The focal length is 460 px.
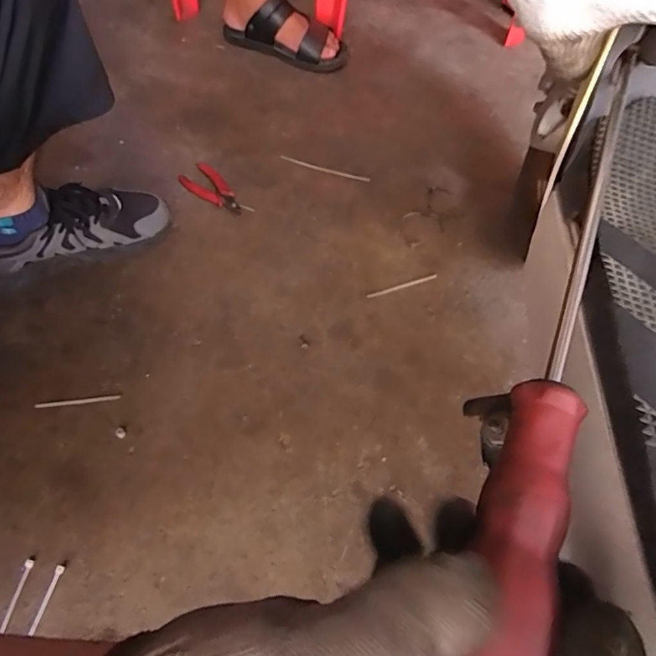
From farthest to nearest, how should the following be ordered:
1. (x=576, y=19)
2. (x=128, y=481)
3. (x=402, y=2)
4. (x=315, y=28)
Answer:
(x=402, y=2) → (x=315, y=28) → (x=128, y=481) → (x=576, y=19)

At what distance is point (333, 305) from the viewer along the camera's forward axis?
1.995 feet

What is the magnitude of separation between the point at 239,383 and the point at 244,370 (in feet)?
0.06

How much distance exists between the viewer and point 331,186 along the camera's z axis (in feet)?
2.45

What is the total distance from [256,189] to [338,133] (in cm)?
20.3

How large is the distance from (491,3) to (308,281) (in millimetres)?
969

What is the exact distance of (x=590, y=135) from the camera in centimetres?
26.9

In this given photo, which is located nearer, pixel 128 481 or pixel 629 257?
pixel 629 257

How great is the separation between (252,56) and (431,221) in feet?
1.89

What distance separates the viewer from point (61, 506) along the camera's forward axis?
43.6 cm

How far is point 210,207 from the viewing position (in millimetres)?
683

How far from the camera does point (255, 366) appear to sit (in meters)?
0.54

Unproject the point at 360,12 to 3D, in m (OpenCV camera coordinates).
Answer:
(0.072, -0.752, 1.115)

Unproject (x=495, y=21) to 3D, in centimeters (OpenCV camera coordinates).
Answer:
(38.0, -71.0, 111.9)

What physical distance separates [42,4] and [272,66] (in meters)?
0.76

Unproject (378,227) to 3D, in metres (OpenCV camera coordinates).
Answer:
(0.073, -0.151, 0.700)

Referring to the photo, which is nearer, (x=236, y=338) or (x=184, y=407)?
(x=184, y=407)

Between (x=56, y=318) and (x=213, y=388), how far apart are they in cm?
23.5

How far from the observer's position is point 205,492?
18.30 inches

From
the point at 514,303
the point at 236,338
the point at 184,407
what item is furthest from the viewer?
the point at 514,303

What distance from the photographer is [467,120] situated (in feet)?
2.89

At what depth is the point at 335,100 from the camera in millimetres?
873

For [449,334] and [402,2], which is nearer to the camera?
[449,334]
